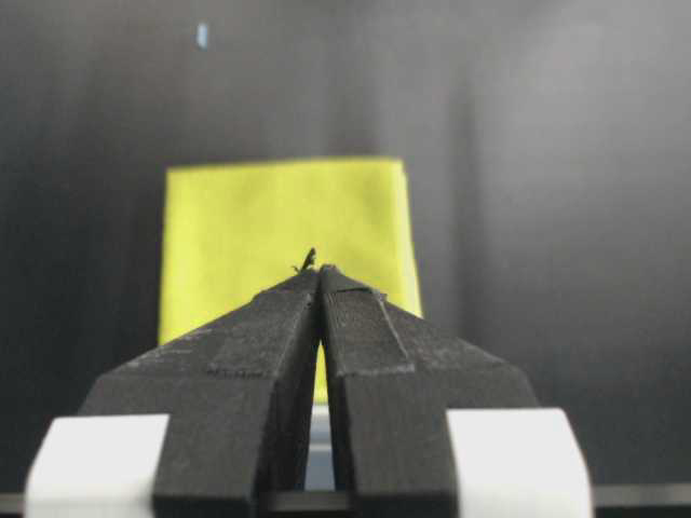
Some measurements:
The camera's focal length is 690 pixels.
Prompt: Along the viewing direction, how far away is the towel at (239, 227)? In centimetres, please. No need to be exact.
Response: 40

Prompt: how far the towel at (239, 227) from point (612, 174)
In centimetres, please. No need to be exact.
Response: 23

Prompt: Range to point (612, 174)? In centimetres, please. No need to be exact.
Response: 43

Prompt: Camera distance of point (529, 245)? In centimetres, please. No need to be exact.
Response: 41

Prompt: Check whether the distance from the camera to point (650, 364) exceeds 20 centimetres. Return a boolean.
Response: True

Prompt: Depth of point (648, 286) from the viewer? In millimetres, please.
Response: 401

